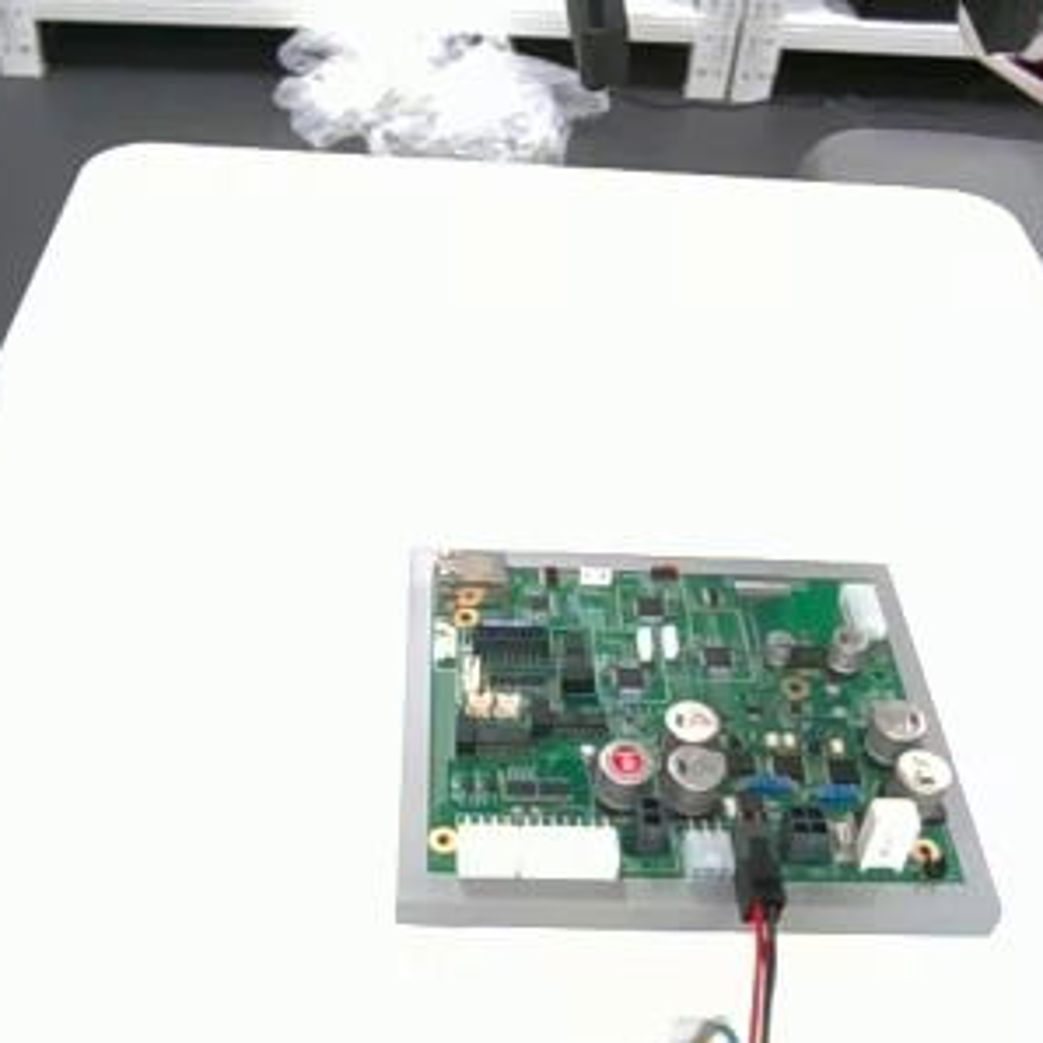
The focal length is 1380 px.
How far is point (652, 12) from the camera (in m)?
2.649
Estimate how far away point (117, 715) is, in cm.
67.2
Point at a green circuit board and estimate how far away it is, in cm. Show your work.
Location: (526, 691)
Opposite edges: (432, 713), (865, 726)
Apparent span = √((865 - 432)² + (726 - 713)²) = 433 px
Actual span ≈ 16.1 cm
Distance = focal length · actual span / apparent span = 1380 · 16.1 / 433 = 51.3 cm
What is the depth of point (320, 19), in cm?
257.9
